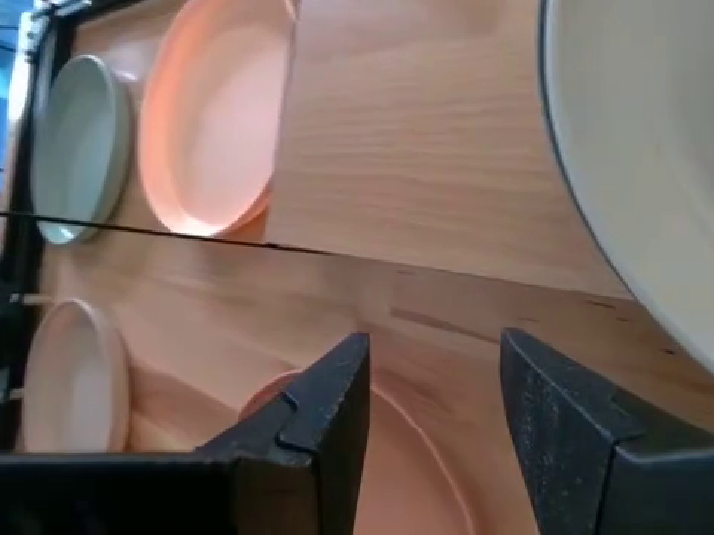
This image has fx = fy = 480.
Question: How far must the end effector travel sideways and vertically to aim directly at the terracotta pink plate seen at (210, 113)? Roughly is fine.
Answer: left 6 inches and up 1 inch

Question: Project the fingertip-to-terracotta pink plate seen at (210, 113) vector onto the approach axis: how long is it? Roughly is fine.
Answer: 12 inches

